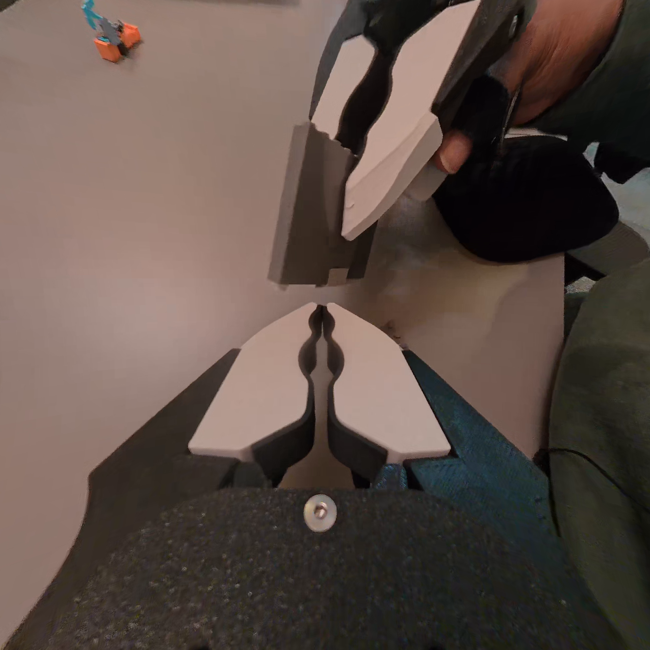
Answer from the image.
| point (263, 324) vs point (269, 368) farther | point (263, 324) |
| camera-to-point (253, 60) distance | 0.28 m |
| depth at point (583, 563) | 0.14 m |
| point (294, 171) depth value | 0.10 m |
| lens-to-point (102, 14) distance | 0.27 m |
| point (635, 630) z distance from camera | 0.12 m |
